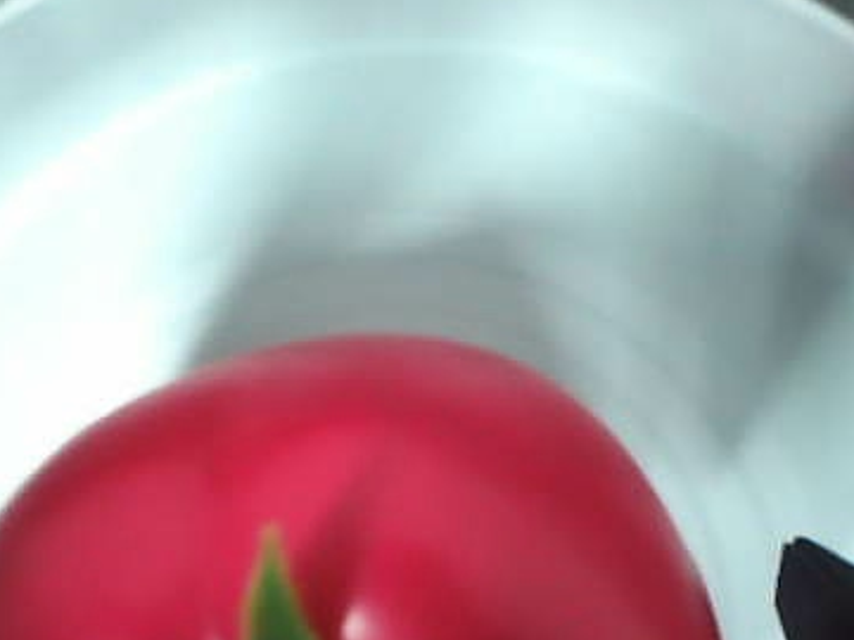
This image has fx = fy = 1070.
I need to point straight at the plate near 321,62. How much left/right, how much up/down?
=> 0.9 centimeters left / 5.4 centimeters up.
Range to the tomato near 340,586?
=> 7.7 centimeters.
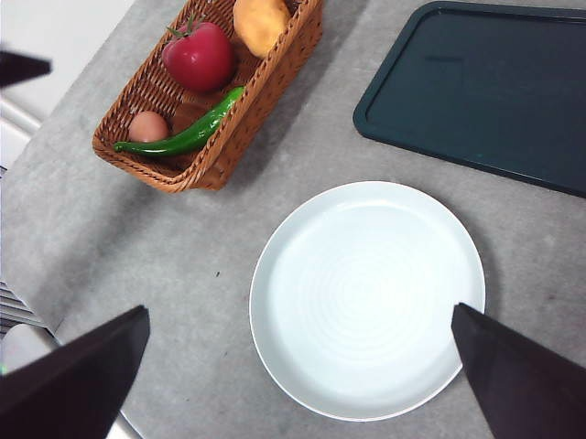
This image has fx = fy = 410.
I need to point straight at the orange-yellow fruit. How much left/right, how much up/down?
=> 4.1 centimeters left / 10.7 centimeters up.
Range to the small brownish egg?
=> 47.7 centimeters.
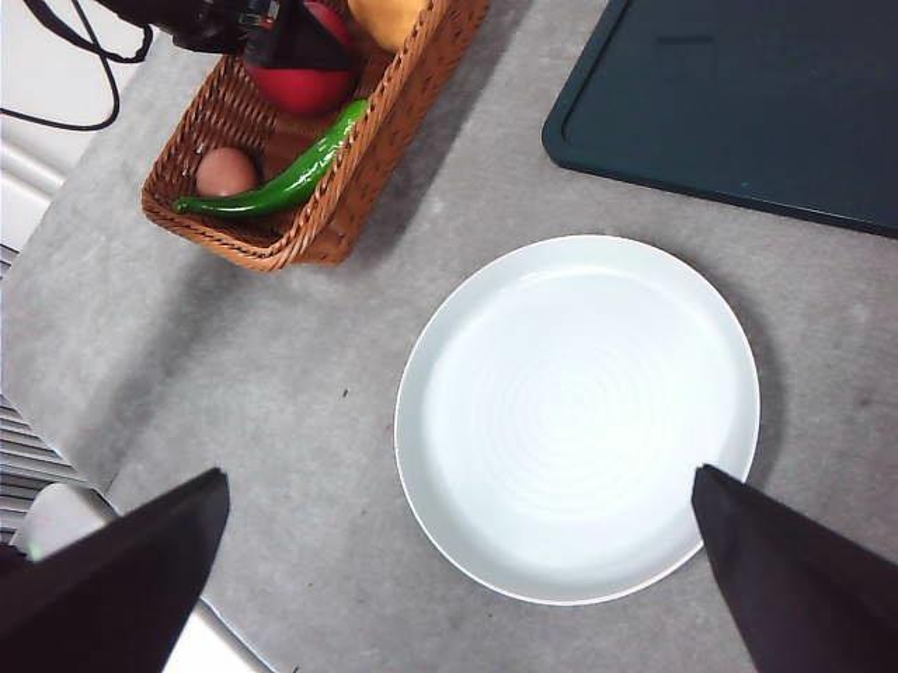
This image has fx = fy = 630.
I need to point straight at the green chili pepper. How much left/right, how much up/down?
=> 12.7 centimeters left / 0.9 centimeters up.
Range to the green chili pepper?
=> 44.8 centimeters.
